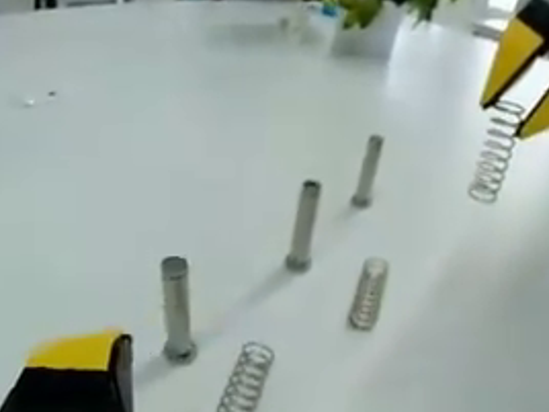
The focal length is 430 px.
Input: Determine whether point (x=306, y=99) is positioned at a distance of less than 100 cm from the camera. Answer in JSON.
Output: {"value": true}
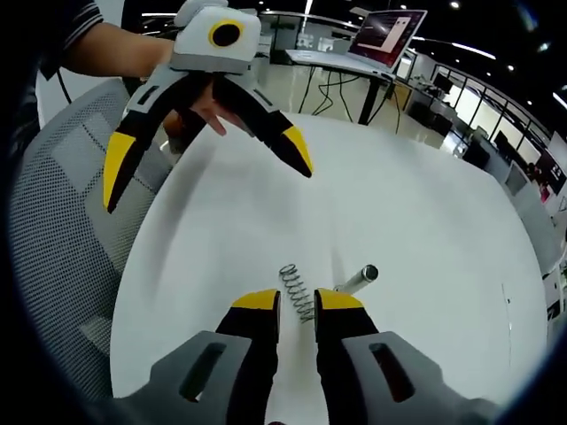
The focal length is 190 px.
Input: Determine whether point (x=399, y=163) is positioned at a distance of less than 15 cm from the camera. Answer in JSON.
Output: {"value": false}
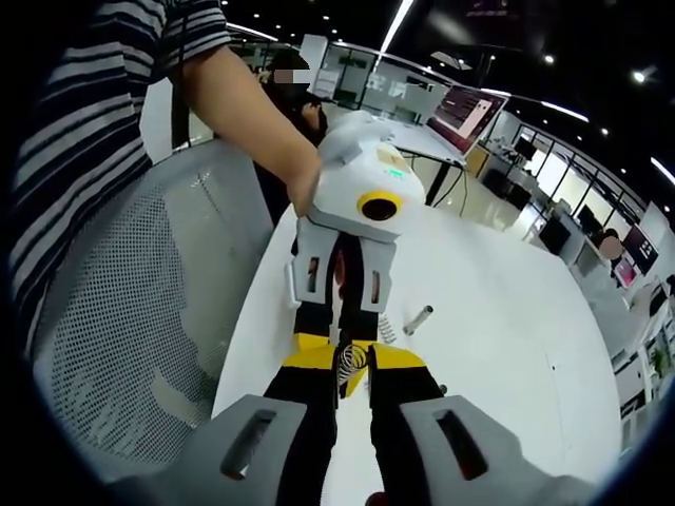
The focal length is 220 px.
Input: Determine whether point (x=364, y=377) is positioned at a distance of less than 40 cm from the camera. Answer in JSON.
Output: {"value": true}
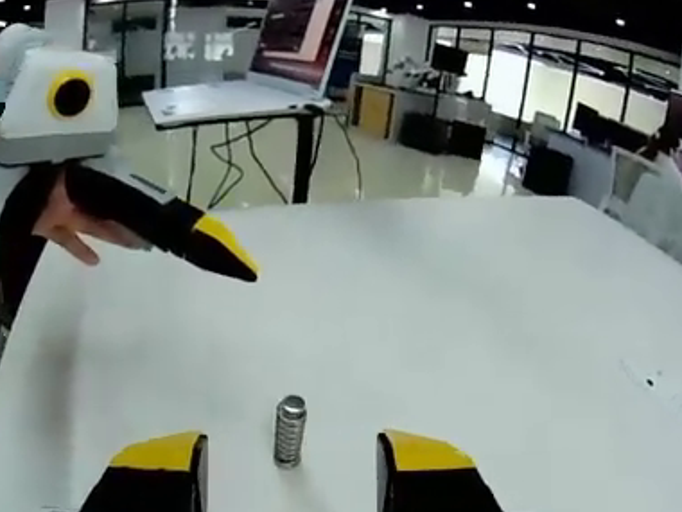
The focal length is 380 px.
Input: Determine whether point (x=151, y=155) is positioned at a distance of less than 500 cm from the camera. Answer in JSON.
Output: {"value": true}
